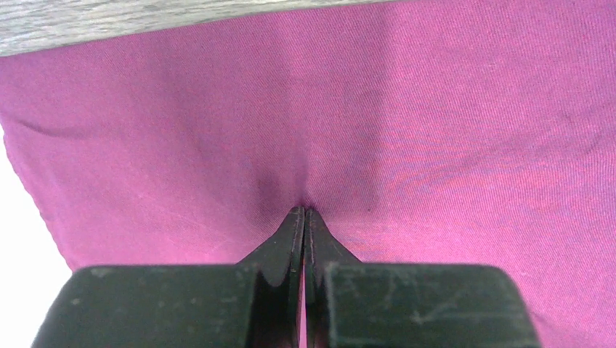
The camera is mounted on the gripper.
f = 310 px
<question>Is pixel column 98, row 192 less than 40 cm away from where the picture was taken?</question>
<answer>Yep.</answer>
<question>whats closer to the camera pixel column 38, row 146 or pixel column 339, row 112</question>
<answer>Pixel column 339, row 112.</answer>
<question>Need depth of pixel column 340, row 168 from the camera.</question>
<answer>Approx. 13.4 cm.</answer>
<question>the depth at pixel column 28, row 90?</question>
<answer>Approx. 14.3 cm.</answer>
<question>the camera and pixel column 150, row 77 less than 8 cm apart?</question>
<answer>Nope.</answer>
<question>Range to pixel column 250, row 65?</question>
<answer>Approx. 12.3 cm.</answer>
